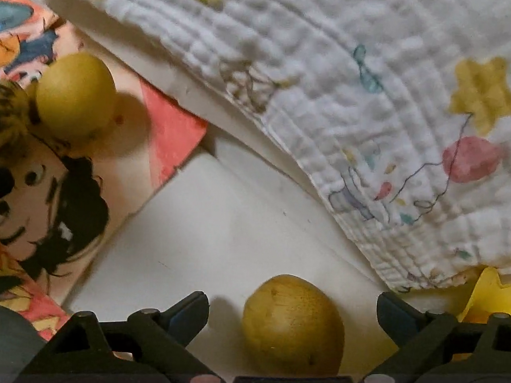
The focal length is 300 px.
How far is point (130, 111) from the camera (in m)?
0.180
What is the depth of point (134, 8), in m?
0.113
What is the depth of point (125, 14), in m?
0.115
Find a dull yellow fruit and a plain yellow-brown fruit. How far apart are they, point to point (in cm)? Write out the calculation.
Dull yellow fruit: pixel (76, 88), depth ≈ 12.3 cm
Plain yellow-brown fruit: pixel (293, 326), depth ≈ 13.2 cm
Offset in the image plane ≈ 17.6 cm
Depth offset = 13.2 - 12.3 = 0.9 cm
Straight-line distance = √(offset in the image plane² + depth offset²) = √(17.6² + 0.9²) = 17.6 cm
